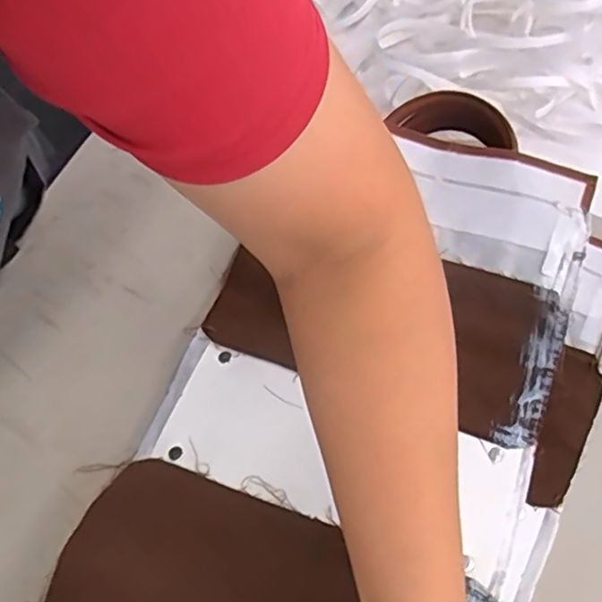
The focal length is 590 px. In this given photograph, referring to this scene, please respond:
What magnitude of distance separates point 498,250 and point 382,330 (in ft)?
0.757

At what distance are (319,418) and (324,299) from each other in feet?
0.187

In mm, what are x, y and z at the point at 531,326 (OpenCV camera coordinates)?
(168, 19, 409)

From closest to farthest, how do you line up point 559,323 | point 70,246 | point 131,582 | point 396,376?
point 396,376, point 131,582, point 559,323, point 70,246

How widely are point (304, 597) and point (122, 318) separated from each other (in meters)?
0.242

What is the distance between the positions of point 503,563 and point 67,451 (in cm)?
29.7

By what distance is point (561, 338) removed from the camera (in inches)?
15.69

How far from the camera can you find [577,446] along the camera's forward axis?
374mm

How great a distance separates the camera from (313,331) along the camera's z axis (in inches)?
9.98

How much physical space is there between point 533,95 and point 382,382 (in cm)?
40.4

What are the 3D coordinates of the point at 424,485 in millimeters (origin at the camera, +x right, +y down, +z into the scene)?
(52, 77, 237)

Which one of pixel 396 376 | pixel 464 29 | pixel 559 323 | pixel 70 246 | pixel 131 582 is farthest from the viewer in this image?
pixel 464 29

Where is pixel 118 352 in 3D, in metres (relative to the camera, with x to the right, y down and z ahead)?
(-0.130, 0.040, 0.454)

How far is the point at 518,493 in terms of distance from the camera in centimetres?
36.3

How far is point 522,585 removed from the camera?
13.64 inches

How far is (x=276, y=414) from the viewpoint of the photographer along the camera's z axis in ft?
1.328

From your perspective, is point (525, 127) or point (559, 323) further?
point (525, 127)

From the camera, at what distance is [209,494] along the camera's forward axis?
0.382 meters

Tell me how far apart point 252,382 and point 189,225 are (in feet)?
0.495

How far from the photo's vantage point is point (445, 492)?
0.783 ft

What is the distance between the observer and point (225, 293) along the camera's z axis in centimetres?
45.6

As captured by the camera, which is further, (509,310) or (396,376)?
(509,310)

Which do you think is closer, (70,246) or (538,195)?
(538,195)
